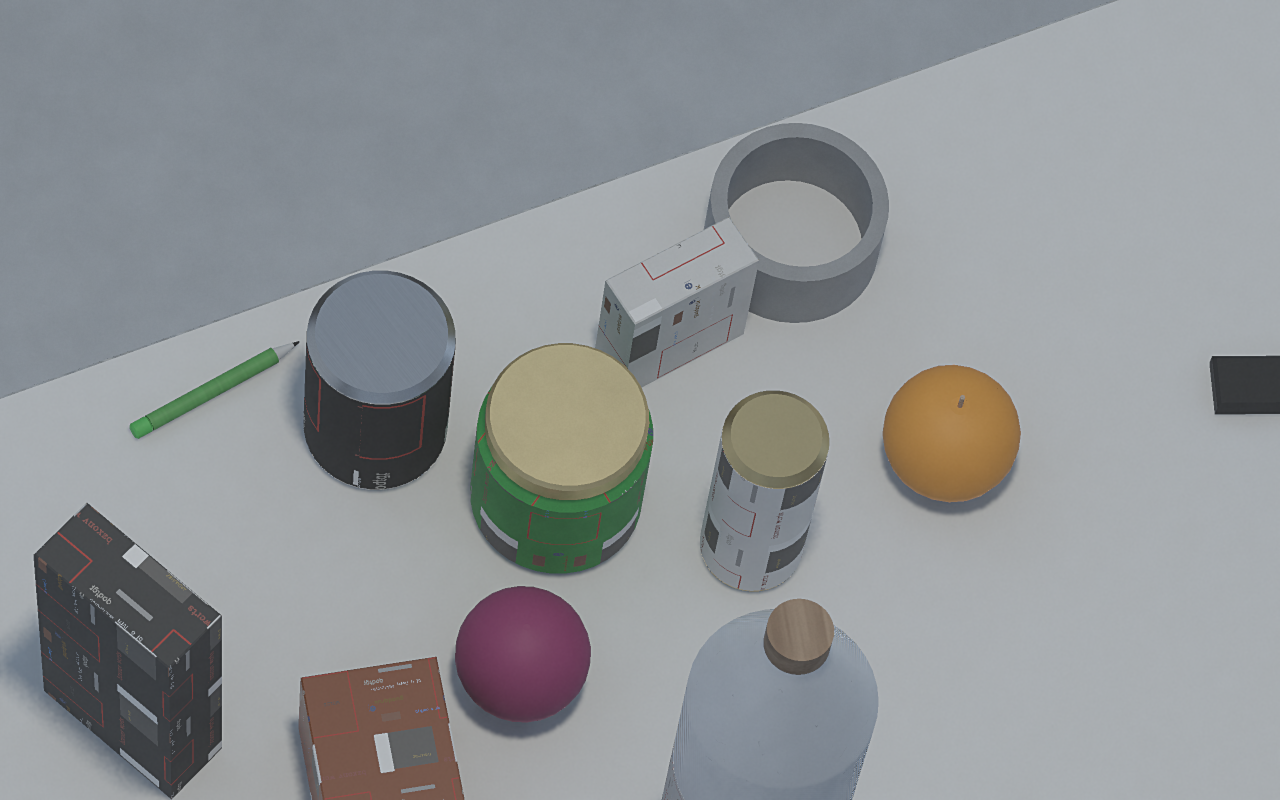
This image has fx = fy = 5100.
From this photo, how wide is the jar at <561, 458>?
0.09 m
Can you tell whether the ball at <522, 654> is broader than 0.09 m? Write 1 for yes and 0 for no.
0
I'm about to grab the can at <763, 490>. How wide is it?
0.05 m
